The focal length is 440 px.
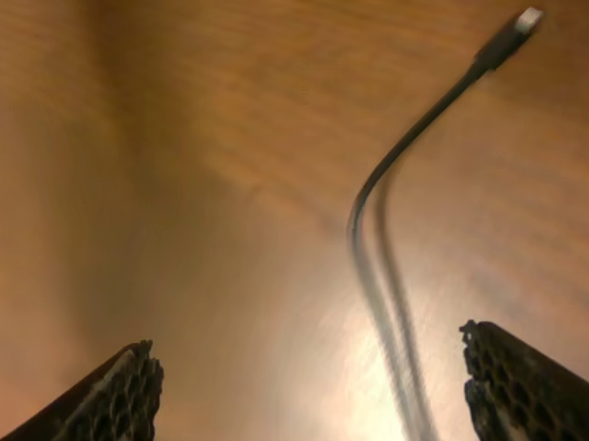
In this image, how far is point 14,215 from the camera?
392 mm

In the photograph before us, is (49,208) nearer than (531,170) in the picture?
No

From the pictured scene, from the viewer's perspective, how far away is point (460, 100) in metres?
0.202

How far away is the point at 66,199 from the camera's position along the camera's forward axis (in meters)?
0.353

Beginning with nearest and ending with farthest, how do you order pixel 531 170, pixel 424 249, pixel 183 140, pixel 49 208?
pixel 531 170, pixel 424 249, pixel 183 140, pixel 49 208

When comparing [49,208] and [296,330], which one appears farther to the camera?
[49,208]

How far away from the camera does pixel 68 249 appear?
35.9cm

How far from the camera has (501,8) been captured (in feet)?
0.621

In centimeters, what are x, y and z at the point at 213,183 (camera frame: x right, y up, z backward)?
(-5.1, 2.4, -27.8)

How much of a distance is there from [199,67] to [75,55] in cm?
12.2

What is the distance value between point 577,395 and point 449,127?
0.522 ft

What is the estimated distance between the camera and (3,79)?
1.234 ft

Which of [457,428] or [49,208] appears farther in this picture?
[49,208]

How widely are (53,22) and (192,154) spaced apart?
0.172 m

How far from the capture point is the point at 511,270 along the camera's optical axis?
0.658ft

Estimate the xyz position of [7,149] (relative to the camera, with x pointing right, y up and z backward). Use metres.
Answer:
(-0.252, 0.063, -0.385)

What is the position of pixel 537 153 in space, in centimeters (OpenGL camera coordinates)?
(10.6, 2.9, -19.0)

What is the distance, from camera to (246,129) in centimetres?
26.1

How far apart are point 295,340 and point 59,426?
208 millimetres

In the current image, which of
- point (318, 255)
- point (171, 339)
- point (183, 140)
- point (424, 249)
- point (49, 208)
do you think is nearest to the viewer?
point (424, 249)

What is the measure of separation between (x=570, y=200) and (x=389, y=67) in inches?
4.01

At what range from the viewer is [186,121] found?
28.3 centimetres

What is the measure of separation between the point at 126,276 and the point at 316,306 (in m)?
0.158
